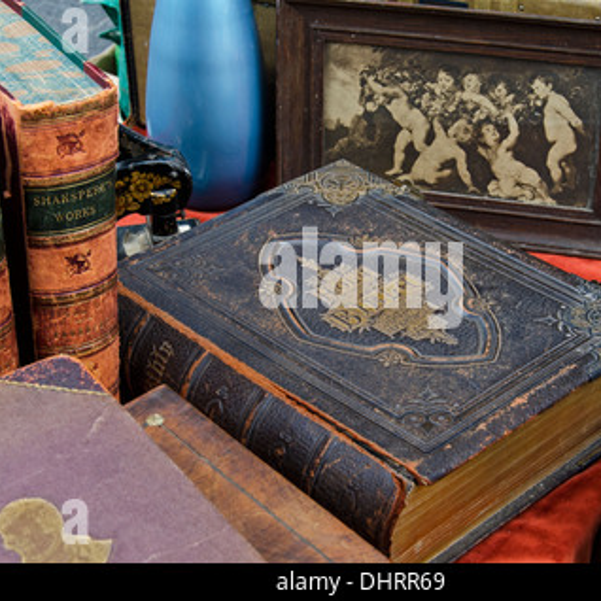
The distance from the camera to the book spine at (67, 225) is 40.1 inches.
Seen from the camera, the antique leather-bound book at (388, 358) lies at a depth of 43.4 inches.
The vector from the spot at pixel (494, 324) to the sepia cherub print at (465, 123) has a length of 10.1 inches.
